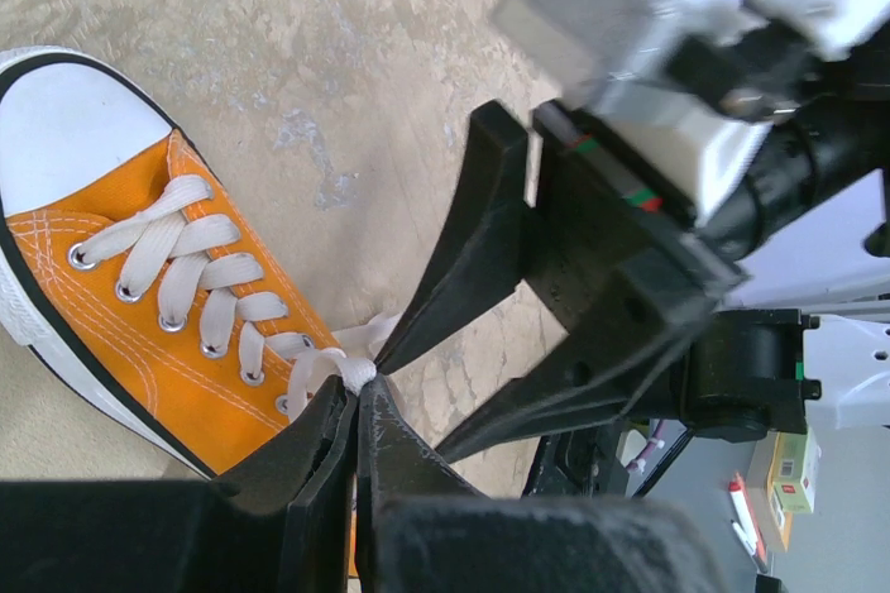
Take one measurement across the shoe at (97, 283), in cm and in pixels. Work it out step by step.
Real size ≈ 8.6 cm
Edges: (23, 344), (221, 183)
Size in the image = √((221 − 23)² + (344 − 183)²) = 255 px
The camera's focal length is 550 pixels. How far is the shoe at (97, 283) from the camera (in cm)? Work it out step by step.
Distance = focal length × real size / size in the image = 550 × 8.6 / 255 = 18.5 cm
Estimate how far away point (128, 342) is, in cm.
18.1
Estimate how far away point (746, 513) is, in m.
0.653
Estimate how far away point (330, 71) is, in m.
0.300
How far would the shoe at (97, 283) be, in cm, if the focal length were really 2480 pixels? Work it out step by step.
Distance = focal length × real size / size in the image = 2480 × 8.6 / 255 = 83.6 cm
